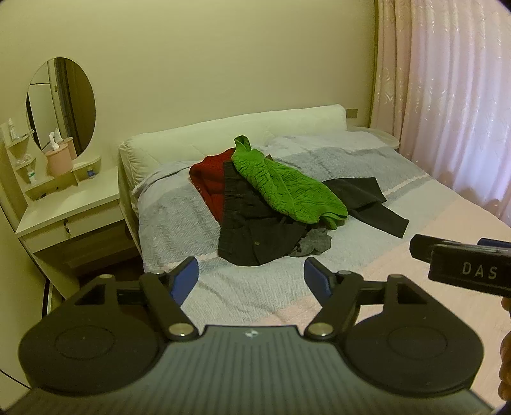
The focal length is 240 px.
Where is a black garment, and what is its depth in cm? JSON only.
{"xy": [252, 230], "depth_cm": 73.6}
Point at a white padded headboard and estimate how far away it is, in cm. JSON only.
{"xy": [240, 128], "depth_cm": 124.0}
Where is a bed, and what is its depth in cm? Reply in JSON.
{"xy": [255, 287], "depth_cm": 64.8}
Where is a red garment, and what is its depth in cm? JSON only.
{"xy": [209, 179], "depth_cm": 84.6}
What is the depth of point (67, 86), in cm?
77.9
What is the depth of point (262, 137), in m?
1.298
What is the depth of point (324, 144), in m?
1.120
